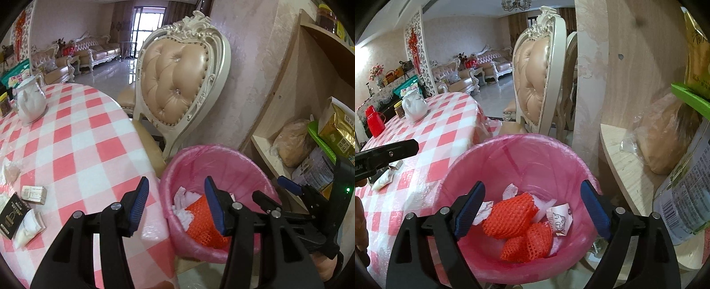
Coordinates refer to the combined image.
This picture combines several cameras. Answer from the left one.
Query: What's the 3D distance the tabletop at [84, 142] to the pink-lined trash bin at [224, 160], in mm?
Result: 329 mm
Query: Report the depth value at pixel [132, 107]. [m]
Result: 0.948 m
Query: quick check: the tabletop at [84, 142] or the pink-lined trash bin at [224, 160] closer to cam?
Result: the tabletop
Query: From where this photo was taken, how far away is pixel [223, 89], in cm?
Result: 42.0 cm
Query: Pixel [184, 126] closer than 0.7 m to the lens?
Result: yes
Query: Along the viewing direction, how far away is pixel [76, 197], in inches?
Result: 6.7 in
